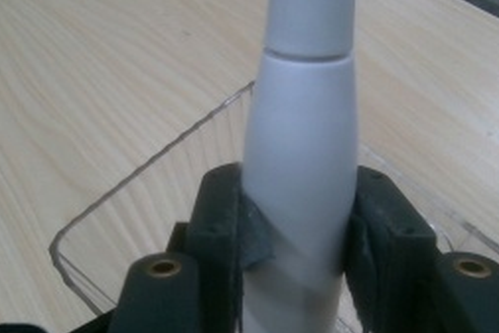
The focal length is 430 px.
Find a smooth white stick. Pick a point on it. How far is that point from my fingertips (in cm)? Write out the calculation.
Where the fingertips would meet: at (285, 202), depth ≈ 11.2 cm
Smooth white stick: at (300, 146), depth ≈ 8.4 cm
Ahead = object depth - fingertip depth = 8.4 - 11.2 = -2.8 cm
Right of the fingertips ≈ 0.1 cm
Down from the fingertips ≈ -1.3 cm
Straight-line distance = √(ahead² + right² + down²) = √((-2.8)² + 0.1² + (-1.3)²) = 3.1 cm
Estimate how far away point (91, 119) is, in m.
0.294
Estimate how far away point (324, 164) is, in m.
0.085
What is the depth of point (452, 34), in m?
0.344
